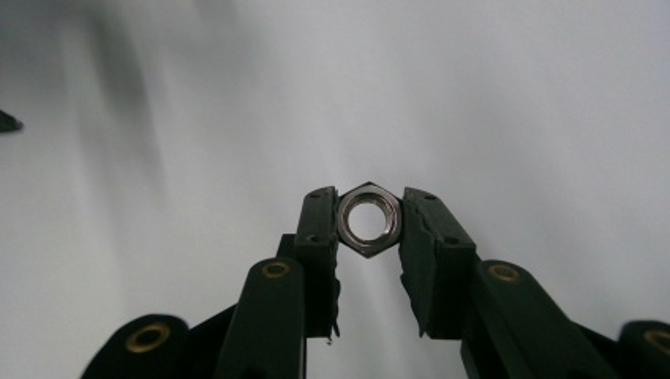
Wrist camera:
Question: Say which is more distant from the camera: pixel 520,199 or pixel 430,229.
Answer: It would be pixel 520,199.

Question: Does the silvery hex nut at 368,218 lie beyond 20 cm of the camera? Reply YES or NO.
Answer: NO

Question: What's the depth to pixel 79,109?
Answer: Maybe 19.7 cm.

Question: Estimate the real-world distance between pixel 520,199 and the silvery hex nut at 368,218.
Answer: Straight line: 7.3 cm.

